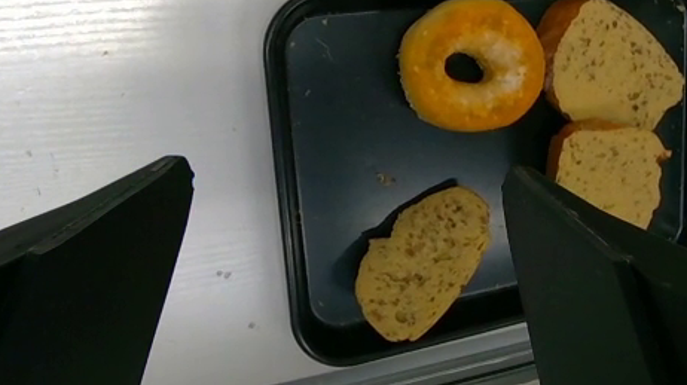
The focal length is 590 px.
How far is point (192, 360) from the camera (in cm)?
36.6
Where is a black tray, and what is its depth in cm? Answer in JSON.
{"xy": [356, 155], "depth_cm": 37.8}
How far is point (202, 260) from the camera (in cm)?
35.9
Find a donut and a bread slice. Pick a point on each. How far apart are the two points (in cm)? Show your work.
Donut: at (478, 27), depth ≈ 35.2 cm
Bread slice: at (415, 272), depth ≈ 37.2 cm
Offset across the image ≈ 15.7 cm
Depth offset = 37.2 - 35.2 = 2.0 cm
Straight-line distance = sqrt(offset across the image^2 + depth offset^2) = sqrt(15.7^2 + 2.0^2) = 15.8 cm
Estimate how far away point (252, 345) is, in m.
0.377
